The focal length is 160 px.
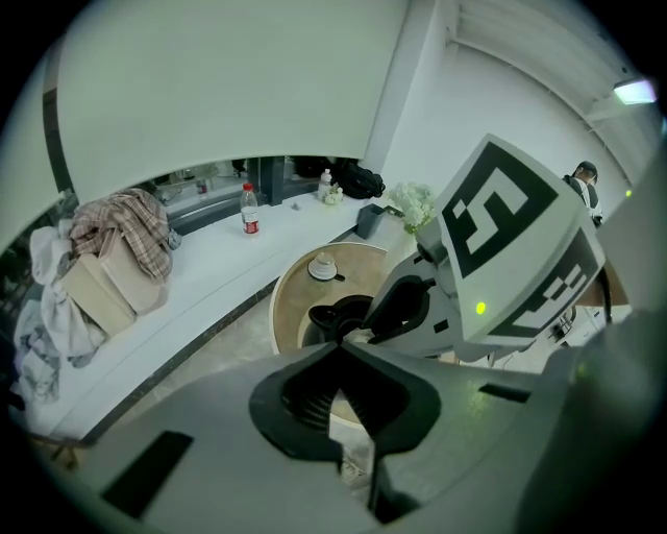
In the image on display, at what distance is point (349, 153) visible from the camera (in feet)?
3.642

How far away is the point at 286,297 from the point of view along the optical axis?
1.414ft

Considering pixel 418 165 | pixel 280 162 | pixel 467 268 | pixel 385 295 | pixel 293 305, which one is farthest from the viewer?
pixel 418 165

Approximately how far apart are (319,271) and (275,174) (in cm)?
65.0

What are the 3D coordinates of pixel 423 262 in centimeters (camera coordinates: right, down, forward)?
(8.2, -0.3, 13.4)

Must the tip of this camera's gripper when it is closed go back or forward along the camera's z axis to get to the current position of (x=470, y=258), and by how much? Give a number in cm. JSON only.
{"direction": "back", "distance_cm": 5.0}

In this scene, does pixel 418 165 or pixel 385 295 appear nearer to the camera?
pixel 385 295

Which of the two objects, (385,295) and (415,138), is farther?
(415,138)

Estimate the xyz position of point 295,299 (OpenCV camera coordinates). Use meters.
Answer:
(-0.117, 0.102, 0.456)

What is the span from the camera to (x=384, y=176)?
4.860ft

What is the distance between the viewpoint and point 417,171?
152.1cm

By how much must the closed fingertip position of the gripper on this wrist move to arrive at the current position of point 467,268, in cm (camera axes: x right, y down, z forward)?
(5.4, -5.2, -4.9)

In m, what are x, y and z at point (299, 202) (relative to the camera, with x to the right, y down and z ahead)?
(-0.231, -0.414, 0.980)

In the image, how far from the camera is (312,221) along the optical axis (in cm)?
85.9

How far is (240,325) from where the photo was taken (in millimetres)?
719

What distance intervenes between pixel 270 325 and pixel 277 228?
520mm

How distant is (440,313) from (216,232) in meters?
0.812

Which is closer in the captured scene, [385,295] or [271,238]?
[385,295]

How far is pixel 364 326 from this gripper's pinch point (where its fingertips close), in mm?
67

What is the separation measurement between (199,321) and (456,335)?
0.779 metres

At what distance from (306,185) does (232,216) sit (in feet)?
2.033

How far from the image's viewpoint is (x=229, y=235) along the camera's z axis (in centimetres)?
61.1

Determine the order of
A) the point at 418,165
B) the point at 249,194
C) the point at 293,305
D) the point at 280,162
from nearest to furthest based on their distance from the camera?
the point at 293,305
the point at 249,194
the point at 280,162
the point at 418,165

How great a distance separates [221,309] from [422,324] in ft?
2.490

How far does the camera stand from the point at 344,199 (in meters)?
1.217

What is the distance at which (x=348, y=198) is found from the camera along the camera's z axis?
1.260 metres

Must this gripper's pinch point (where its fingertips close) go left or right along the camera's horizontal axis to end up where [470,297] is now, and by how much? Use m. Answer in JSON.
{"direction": "right", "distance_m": 0.051}
